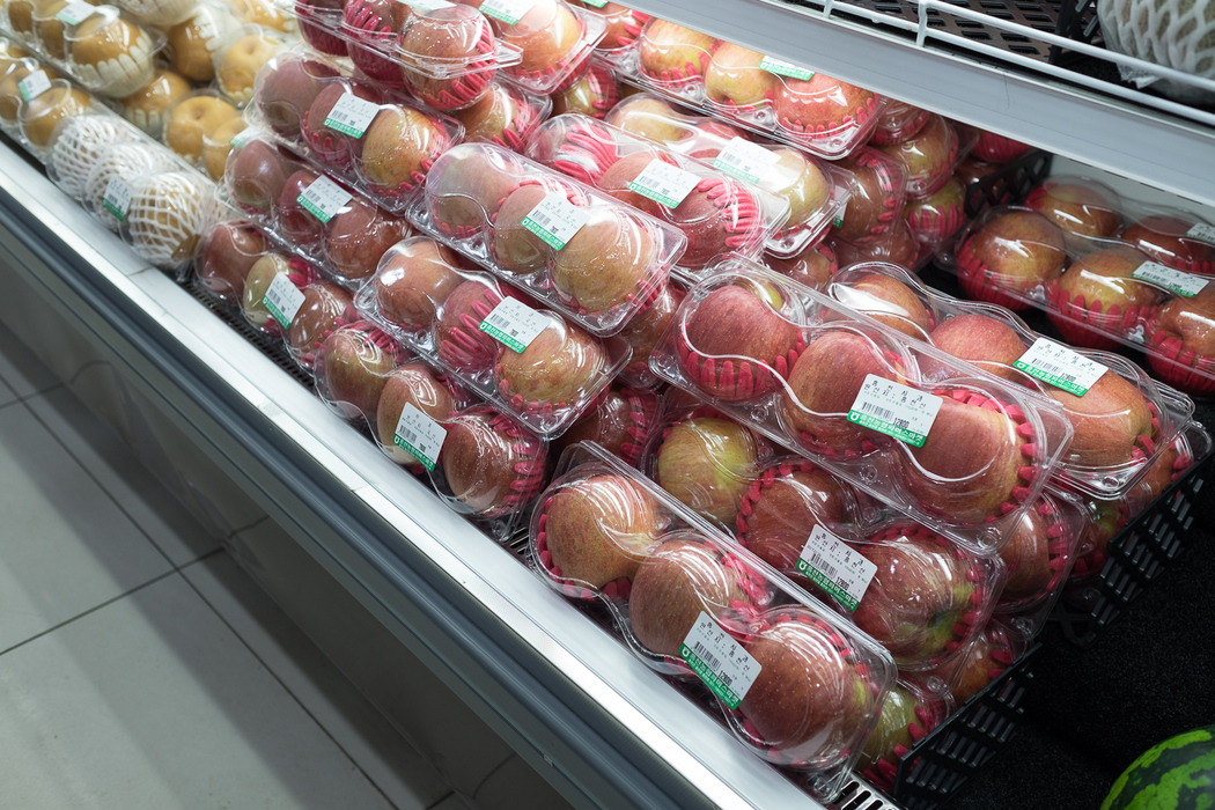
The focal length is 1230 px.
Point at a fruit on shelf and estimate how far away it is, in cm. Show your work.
Position in the image: (971, 459)
Endpoints: (925, 510), (1017, 409)
Size in the image = √((1017 - 925)² + (510 - 409)²) = 137 px
Physical size ≈ 8.3 cm
Depth = focal length · physical size / size in the image = 1230 · 8.3 / 137 = 74.5 cm
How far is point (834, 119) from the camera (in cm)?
95.7
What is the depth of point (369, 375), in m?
0.98
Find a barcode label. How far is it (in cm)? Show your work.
Position in the image: (1060, 367)
Endpoints: (1022, 354), (1098, 377)
Size in the image = √((1098 - 1022)² + (377 - 354)²) = 79 px
Physical size ≈ 5.3 cm
Depth = focal length · physical size / size in the image = 1230 · 5.3 / 79 = 82.5 cm
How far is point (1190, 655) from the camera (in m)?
0.85
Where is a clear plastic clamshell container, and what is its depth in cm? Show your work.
Position in the image: (866, 400)
Endpoints: (679, 310), (1040, 488)
Size in the image = √((1040 - 679)² + (488 - 310)²) = 402 px
Physical size ≈ 25.5 cm
Depth = focal length · physical size / size in the image = 1230 · 25.5 / 402 = 78.0 cm
